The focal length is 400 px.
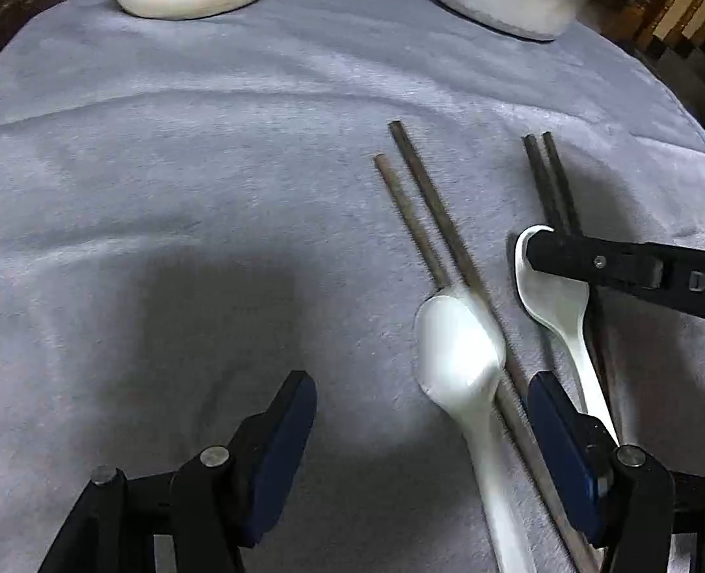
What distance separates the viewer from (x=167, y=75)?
0.666ft

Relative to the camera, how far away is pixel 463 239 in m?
0.176

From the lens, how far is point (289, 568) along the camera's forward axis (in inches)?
4.10

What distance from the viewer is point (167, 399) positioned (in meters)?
0.125

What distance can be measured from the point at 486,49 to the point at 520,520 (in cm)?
33.6

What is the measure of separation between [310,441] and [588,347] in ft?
0.419

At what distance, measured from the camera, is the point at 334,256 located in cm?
16.2

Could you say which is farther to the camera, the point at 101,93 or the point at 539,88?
the point at 539,88

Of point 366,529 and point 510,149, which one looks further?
point 510,149

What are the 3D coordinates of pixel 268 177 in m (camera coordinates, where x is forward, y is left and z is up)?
(0.176, 0.040, 0.049)

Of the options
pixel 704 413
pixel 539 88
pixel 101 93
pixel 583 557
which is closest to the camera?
pixel 583 557

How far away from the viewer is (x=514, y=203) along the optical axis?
0.634ft

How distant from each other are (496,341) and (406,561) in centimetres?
9.2

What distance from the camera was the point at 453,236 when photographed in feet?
0.575

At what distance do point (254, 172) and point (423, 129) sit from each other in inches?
3.83

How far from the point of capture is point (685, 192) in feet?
0.805

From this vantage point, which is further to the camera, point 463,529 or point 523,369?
point 523,369

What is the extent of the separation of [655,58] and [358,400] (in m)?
3.299

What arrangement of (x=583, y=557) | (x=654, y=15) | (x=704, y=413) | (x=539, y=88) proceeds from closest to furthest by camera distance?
1. (x=583, y=557)
2. (x=704, y=413)
3. (x=539, y=88)
4. (x=654, y=15)

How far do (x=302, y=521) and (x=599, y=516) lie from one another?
91 millimetres

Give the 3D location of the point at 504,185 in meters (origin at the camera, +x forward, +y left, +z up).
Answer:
(0.198, -0.080, 0.054)

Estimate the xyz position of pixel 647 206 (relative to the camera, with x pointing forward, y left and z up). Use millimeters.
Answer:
(219, -204, 56)

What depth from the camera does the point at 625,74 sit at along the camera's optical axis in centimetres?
34.9
